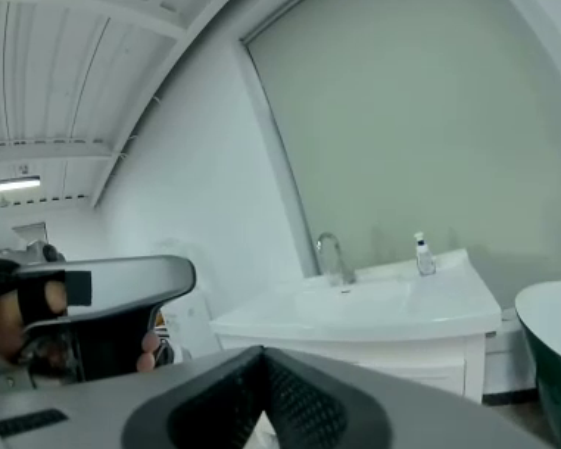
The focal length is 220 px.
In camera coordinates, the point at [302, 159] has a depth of 1.22 m.
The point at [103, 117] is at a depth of 1.77 m.
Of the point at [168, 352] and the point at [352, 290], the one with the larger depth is the point at [168, 352].
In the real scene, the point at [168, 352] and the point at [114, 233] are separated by 2.45 m, point to point.
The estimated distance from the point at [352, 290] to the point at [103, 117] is 2.63 m.
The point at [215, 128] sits 1.37 m from the camera.
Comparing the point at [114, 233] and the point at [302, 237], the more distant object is the point at [114, 233].
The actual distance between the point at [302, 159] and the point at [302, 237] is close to 0.43 m.
